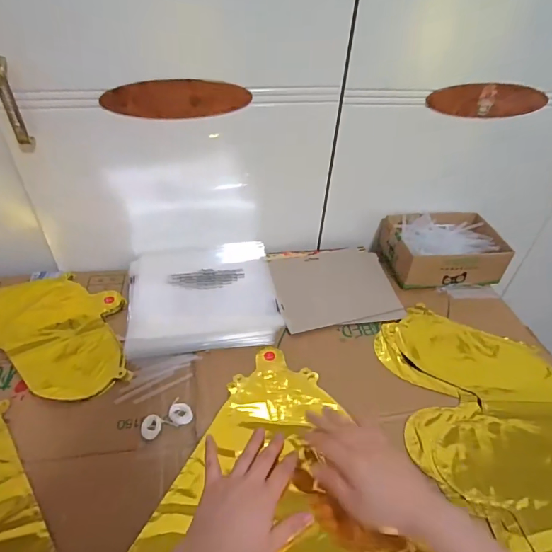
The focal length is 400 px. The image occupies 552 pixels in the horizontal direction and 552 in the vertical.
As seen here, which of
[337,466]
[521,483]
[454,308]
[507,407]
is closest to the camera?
[337,466]

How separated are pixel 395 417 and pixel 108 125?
0.561 meters

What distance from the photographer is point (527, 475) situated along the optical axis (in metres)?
0.455

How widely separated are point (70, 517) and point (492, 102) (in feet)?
2.539

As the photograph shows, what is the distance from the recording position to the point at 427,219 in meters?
0.724

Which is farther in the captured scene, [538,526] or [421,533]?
[538,526]

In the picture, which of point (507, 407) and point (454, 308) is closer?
point (507, 407)

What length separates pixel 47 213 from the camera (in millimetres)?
624

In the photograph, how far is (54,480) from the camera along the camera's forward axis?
1.413 ft

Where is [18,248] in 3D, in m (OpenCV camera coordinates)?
(-0.466, -0.051, 0.728)

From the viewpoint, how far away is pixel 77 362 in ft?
1.756

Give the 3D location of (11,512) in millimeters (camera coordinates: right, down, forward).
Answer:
(-267, 239, 407)

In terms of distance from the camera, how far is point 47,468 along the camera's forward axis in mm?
440

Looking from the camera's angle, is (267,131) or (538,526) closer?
(538,526)

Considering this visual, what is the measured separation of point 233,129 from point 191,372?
365mm

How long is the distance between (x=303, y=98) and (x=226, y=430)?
1.562 feet

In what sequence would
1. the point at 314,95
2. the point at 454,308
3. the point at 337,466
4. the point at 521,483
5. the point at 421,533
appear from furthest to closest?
the point at 454,308 → the point at 314,95 → the point at 521,483 → the point at 337,466 → the point at 421,533

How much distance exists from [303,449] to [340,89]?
493 millimetres

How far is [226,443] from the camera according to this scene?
46.6cm

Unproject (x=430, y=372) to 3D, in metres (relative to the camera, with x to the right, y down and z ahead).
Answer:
(0.216, 0.135, 0.561)

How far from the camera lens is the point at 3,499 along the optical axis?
1.361ft

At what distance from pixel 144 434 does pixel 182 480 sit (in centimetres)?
7.3

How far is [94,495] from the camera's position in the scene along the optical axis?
1.379 ft
